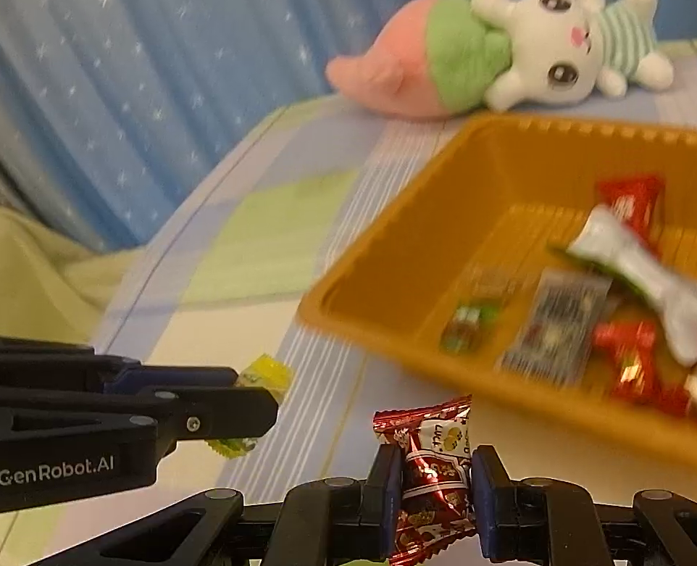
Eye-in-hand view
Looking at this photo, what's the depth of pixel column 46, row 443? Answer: 11.5 centimeters.
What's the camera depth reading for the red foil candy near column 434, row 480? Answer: 13.2 centimeters.
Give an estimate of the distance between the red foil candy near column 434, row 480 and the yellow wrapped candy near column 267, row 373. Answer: 10.0 centimeters.
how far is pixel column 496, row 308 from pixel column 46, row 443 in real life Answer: 26.4 centimeters.
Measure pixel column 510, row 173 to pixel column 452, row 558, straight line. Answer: 27.0 centimeters.
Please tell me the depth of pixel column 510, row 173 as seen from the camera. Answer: 38.1 centimeters.
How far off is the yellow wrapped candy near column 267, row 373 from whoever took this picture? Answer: 21.5 centimeters.
